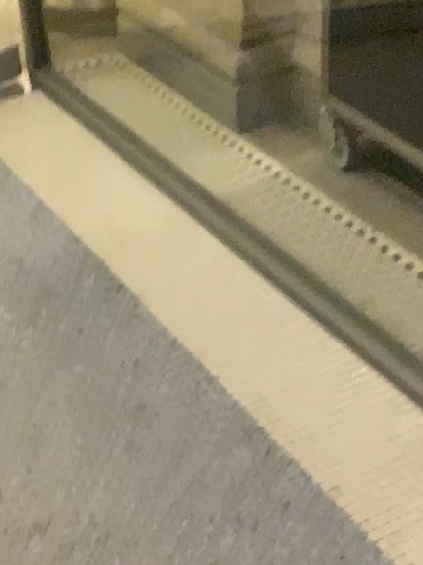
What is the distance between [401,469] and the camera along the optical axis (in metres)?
1.86

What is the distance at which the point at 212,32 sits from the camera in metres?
3.06

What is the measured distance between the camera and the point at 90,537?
5.76 feet

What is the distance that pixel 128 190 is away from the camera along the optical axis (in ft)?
8.67

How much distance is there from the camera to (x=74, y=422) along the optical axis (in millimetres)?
1982

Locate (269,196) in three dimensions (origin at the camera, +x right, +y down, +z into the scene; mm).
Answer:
(136, -202, 2591)

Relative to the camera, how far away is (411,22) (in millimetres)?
2248

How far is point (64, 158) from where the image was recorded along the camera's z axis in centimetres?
280

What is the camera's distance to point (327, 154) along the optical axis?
9.19 feet

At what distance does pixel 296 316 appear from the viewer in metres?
2.20
